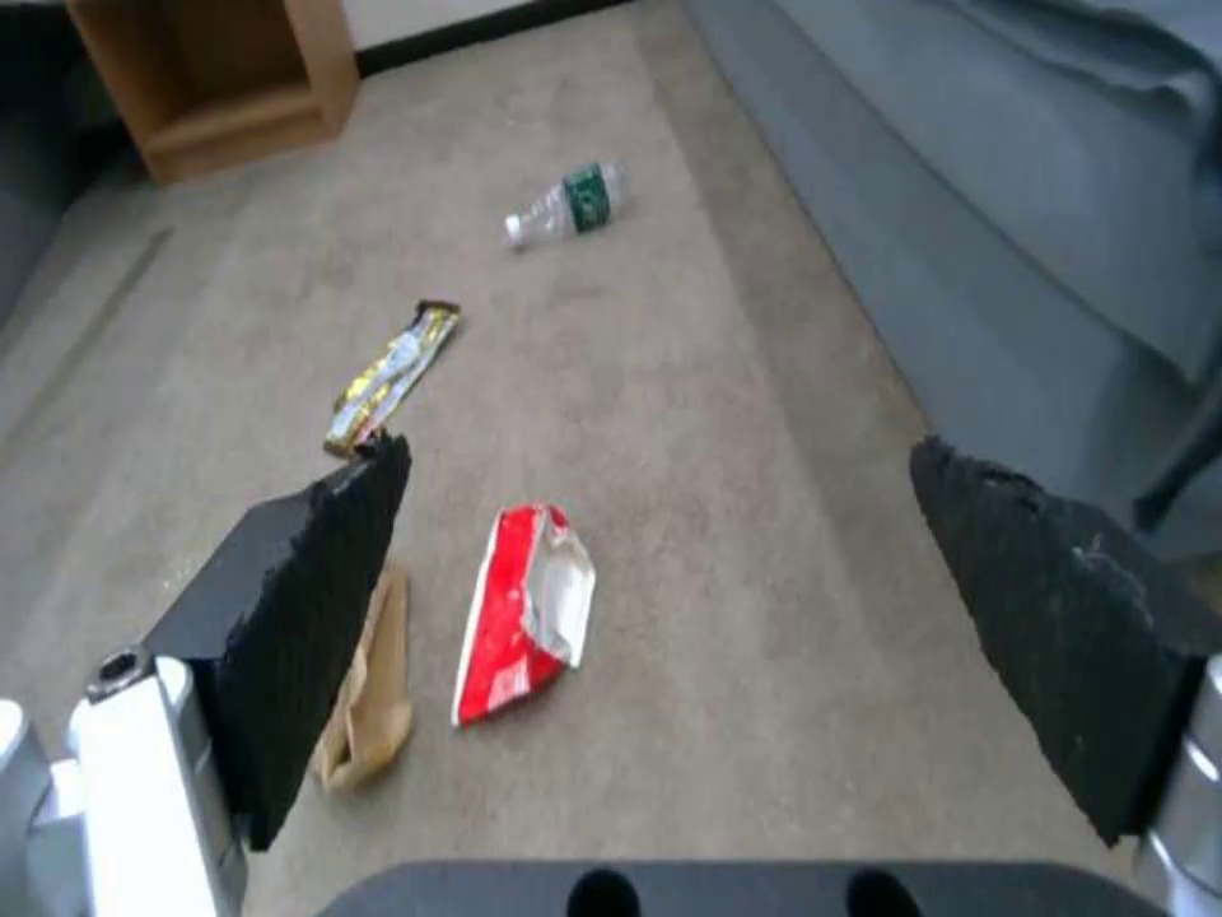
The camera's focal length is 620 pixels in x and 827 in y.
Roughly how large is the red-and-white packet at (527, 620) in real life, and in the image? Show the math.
Real size ~ 9.5 cm
Opposite edges: (470, 610), (585, 631)
Apparent size = sqrt((585 - 470)**2 + (631 - 610)**2) = 117 px
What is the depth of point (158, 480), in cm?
71.1
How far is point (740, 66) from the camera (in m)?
1.005
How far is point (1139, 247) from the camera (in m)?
0.301
